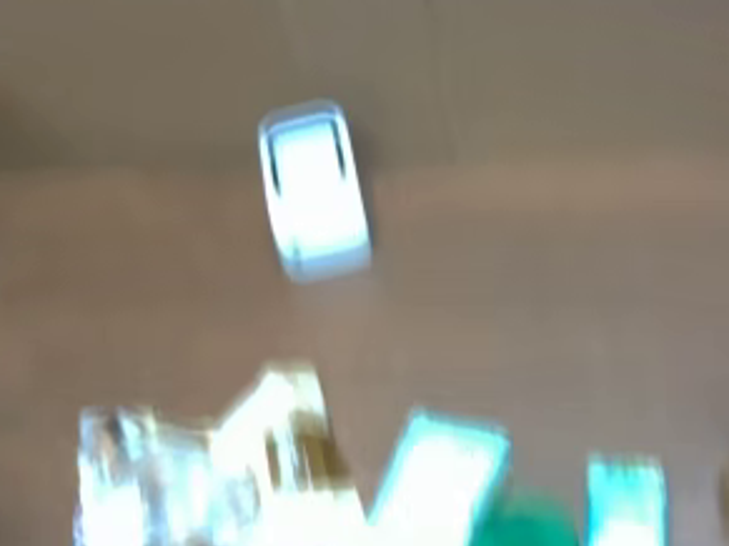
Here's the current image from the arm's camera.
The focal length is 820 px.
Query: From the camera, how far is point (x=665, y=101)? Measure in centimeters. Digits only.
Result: 75.9
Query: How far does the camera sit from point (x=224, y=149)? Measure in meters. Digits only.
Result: 0.932
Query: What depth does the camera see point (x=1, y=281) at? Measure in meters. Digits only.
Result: 0.887
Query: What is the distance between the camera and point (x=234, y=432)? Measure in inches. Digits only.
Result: 25.3
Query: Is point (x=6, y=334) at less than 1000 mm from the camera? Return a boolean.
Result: true
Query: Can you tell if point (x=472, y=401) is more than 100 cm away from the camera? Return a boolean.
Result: false
